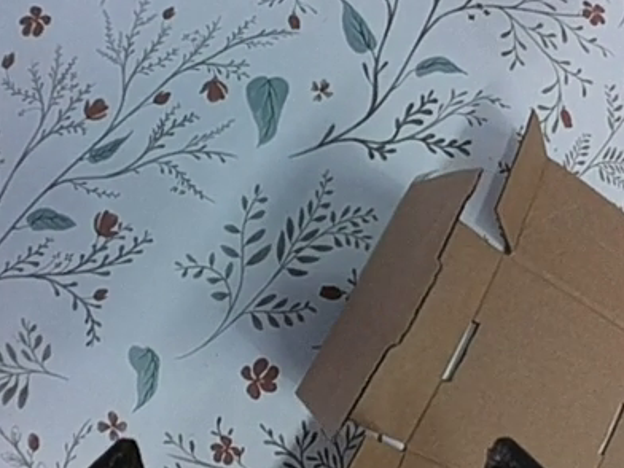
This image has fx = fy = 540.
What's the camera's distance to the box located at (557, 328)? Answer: 24.8 cm
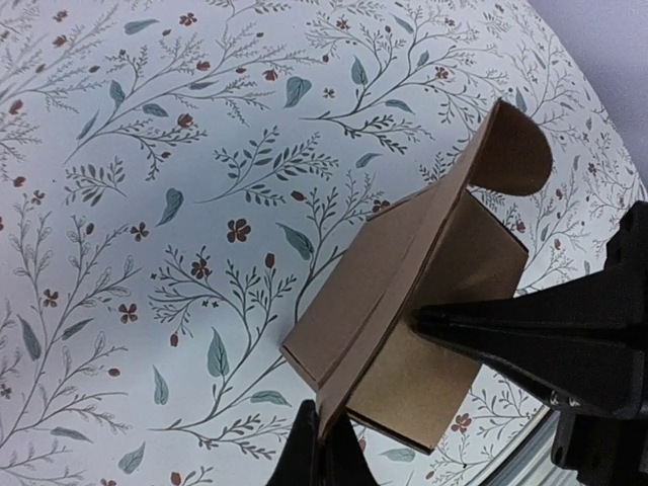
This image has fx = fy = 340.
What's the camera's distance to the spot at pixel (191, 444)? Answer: 19.1 cm
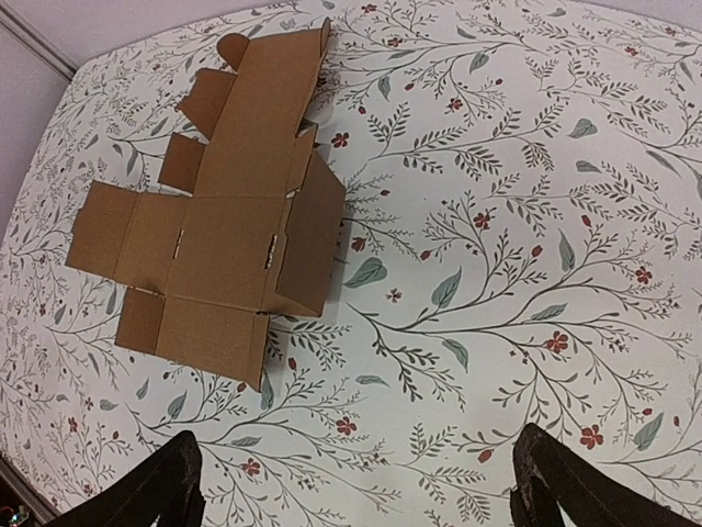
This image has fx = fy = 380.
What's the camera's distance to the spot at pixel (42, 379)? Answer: 34.6 cm
